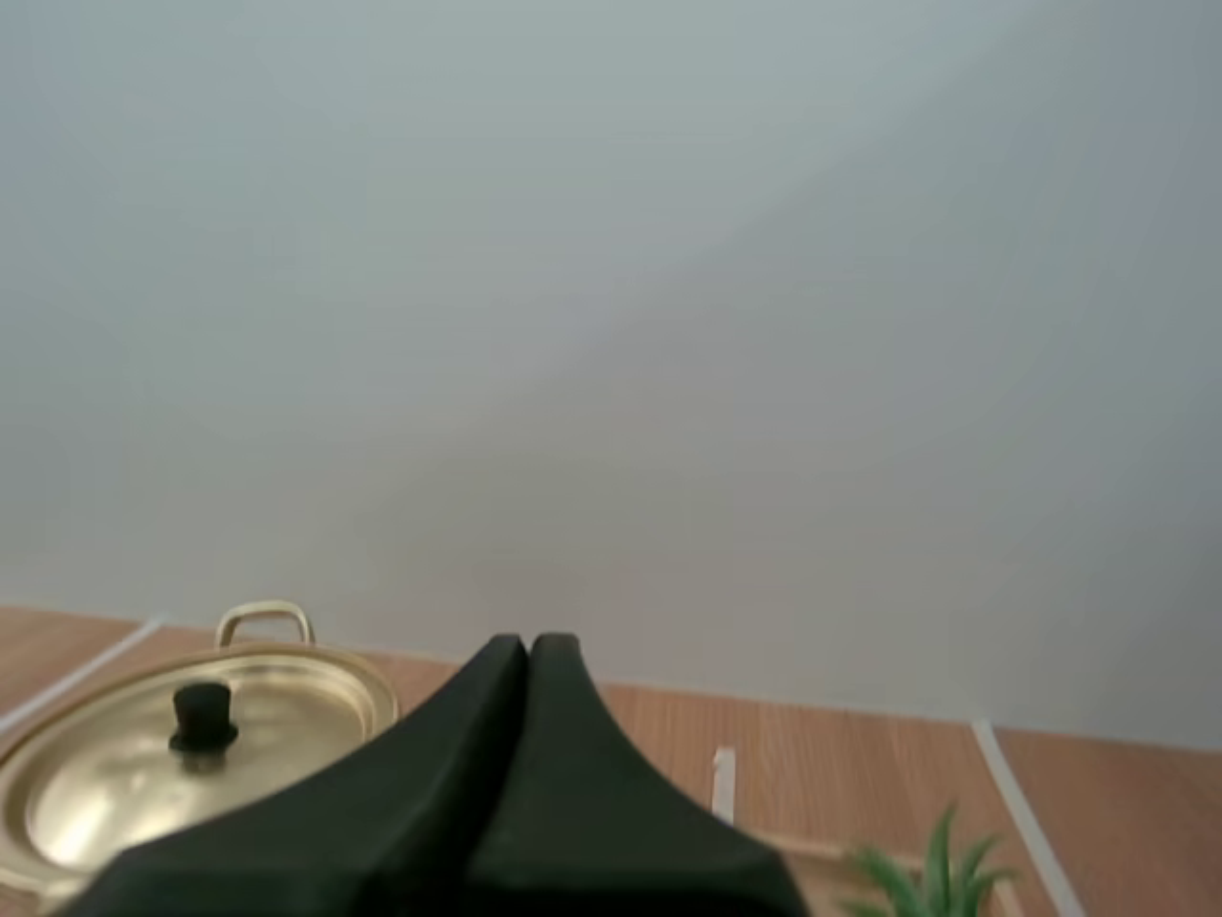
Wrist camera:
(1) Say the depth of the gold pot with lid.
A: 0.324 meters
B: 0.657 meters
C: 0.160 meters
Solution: A
